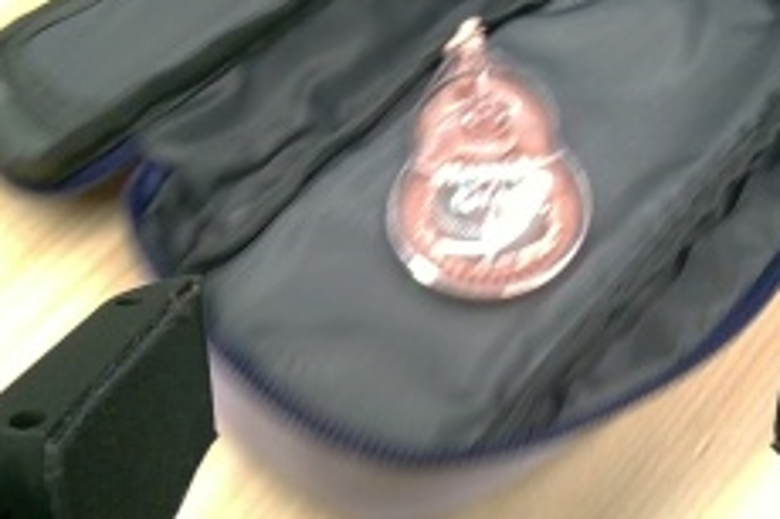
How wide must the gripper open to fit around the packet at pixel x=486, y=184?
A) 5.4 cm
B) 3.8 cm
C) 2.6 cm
A
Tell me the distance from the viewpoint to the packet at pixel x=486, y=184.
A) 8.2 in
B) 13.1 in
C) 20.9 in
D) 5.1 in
A
